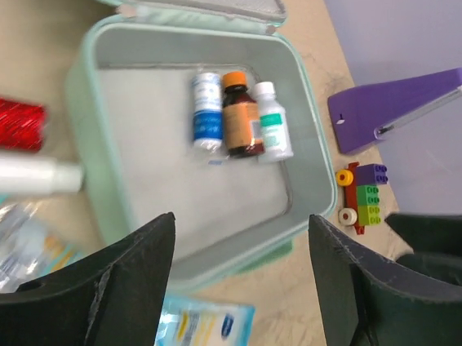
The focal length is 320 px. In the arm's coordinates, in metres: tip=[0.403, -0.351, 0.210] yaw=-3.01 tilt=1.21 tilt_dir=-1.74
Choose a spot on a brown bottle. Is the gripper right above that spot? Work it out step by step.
Brown bottle: pixel (242, 136)
Where the gripper would land: (116, 236)
Error right in the image ~ 0.111 m
Error up in the image ~ 0.112 m
Image right, in the arm's axes = (cos(yaw), sin(yaw)) = (cos(-3.01), sin(-3.01)) = (-0.991, -0.131)
Image up, in the arm's axes = (-sin(yaw), cos(yaw)) = (0.131, -0.991)
Move = error right * image right + error up * image up = 0.111 * (-0.991, -0.131) + 0.112 * (0.131, -0.991) = (-0.095, -0.126) m
New position = tip + move = (0.403, -0.351) + (-0.095, -0.126) = (0.308, -0.477) m
Distance to move = sqrt((-0.095)**2 + (-0.126)**2) = 0.158 m
Lined up (within 0.02 m)? 0.158 >= 0.02, so no
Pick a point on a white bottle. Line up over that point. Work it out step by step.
White bottle: pixel (277, 149)
Where the gripper would land: (116, 236)
Error right in the image ~ 0.164 m
Error up in the image ~ 0.108 m
Image right, in the arm's axes = (cos(yaw), sin(yaw)) = (cos(-3.01), sin(-3.01)) = (-0.991, -0.131)
Image up, in the arm's axes = (-sin(yaw), cos(yaw)) = (0.131, -0.991)
Move = error right * image right + error up * image up = 0.164 * (-0.991, -0.131) + 0.108 * (0.131, -0.991) = (-0.148, -0.129) m
New position = tip + move = (0.403, -0.351) + (-0.148, -0.129) = (0.255, -0.480) m
Distance to move = sqrt((-0.148)**2 + (-0.129)**2) = 0.196 m
Lined up already (within 0.02 m)? 0.196 >= 0.02, so no
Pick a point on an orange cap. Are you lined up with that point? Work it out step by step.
Orange cap: pixel (233, 77)
Where the gripper would land: (116, 236)
Error right in the image ~ 0.100 m
Error up in the image ~ 0.184 m
Image right, in the arm's axes = (cos(yaw), sin(yaw)) = (cos(-3.01), sin(-3.01)) = (-0.991, -0.131)
Image up, in the arm's axes = (-sin(yaw), cos(yaw)) = (0.131, -0.991)
Move = error right * image right + error up * image up = 0.100 * (-0.991, -0.131) + 0.184 * (0.131, -0.991) = (-0.075, -0.195) m
New position = tip + move = (0.403, -0.351) + (-0.075, -0.195) = (0.328, -0.546) m
Distance to move = sqrt((-0.075)**2 + (-0.195)**2) = 0.209 m
Lined up (within 0.02 m)? 0.209 >= 0.02, so no
